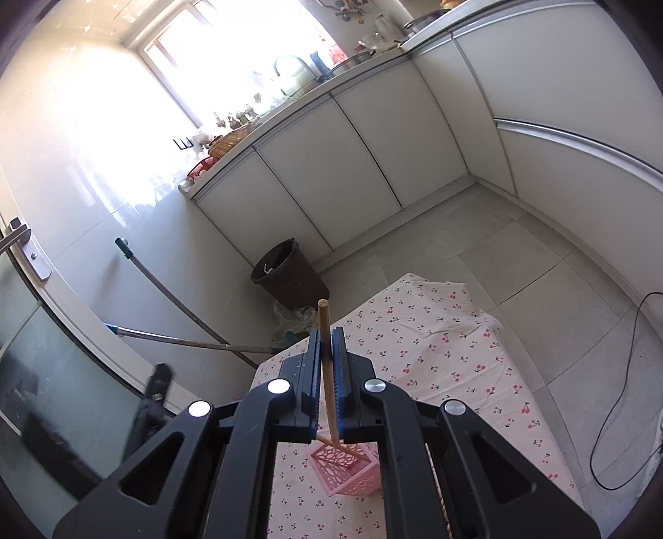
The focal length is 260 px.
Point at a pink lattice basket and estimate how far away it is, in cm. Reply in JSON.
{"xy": [342, 472], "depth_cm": 27.9}
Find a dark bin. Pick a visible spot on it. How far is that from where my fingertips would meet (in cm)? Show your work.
Where the fingertips would meet: pixel (329, 344), depth ≈ 12.9 cm
Dark bin: pixel (293, 283), depth ≈ 104.8 cm
Ahead = object depth - fingertip depth = 104.8 - 12.9 = 91.9 cm
Right of the fingertips ≈ -13.9 cm
Down from the fingertips ≈ 0.2 cm
Total distance = sqrt(ahead^2 + right^2 + down^2) = sqrt(91.9^2 + (-13.9)^2 + 0.2^2) = 92.9 cm
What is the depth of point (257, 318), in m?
1.124
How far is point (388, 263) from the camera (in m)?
1.107
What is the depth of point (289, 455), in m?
0.397
